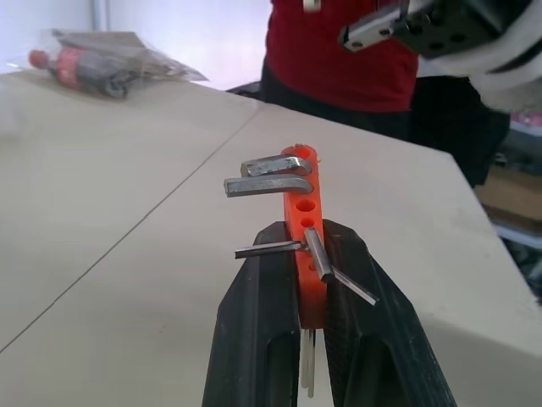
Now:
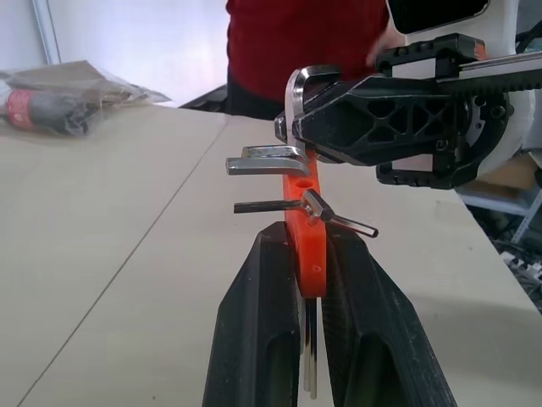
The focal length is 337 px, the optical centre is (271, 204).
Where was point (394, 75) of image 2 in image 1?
moved
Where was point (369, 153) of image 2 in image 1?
moved
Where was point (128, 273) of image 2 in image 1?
[147, 226]
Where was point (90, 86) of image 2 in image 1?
[134, 55]
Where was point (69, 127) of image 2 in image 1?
[110, 88]
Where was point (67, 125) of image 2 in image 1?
[108, 87]
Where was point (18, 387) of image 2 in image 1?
[35, 304]
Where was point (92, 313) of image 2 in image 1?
[109, 255]
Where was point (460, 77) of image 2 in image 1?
moved
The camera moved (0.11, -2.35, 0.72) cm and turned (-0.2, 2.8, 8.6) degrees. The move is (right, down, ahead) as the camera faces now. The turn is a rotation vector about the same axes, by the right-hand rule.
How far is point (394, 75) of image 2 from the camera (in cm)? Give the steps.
In image 1: it moved, so can't triangulate
Depth: about 12.3 cm
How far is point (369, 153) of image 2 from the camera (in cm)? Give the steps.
In image 1: it moved, so can't triangulate
Depth: about 11.9 cm
